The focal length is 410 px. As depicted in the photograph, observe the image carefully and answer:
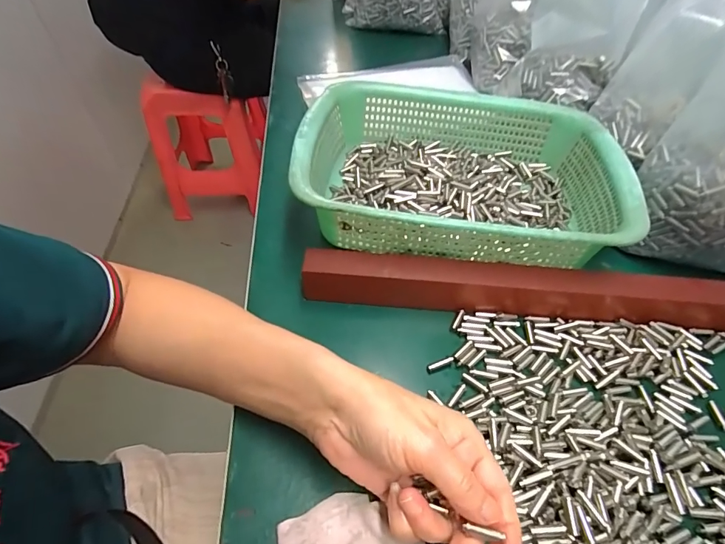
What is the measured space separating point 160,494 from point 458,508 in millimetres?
337

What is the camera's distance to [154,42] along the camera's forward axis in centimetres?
110.6

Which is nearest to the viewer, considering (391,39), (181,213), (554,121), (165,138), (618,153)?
(618,153)

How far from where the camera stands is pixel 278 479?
0.26 metres

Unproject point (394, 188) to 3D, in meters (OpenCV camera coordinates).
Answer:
(0.031, -0.080, 0.394)

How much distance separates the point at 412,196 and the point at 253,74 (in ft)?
3.15

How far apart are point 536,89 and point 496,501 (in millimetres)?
459

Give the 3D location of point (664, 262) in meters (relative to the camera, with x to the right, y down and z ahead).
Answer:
(0.289, -0.009, 0.384)

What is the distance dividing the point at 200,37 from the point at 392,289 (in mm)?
1055

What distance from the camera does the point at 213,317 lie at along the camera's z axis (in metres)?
0.28

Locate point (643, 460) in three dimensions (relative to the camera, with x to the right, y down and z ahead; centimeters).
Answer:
(18.3, 12.3, 26.2)

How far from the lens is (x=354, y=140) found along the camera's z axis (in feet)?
1.58

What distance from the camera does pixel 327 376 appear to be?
231 millimetres

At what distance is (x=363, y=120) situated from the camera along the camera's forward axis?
0.47 m

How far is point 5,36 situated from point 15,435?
134.2cm

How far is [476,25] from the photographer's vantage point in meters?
0.60

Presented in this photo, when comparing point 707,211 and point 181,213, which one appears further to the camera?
point 181,213

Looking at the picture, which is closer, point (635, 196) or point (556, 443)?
point (556, 443)

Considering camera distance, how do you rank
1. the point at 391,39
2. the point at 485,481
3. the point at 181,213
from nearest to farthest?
1. the point at 485,481
2. the point at 391,39
3. the point at 181,213

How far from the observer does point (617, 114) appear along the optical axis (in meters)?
0.41

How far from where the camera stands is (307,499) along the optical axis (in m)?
0.25

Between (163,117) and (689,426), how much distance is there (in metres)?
1.44

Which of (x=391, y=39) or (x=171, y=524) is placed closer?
(x=171, y=524)
